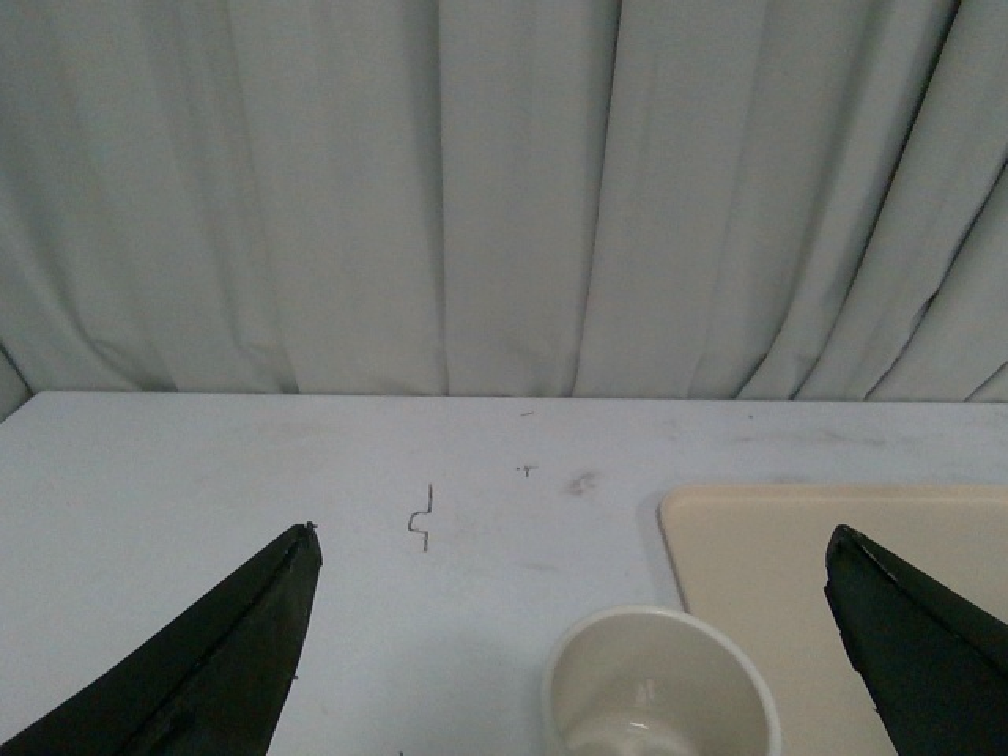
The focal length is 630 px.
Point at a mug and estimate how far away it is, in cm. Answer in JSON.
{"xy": [641, 681], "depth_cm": 31.3}
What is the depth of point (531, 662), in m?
0.362
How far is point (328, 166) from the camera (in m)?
0.454
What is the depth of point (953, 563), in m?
0.435
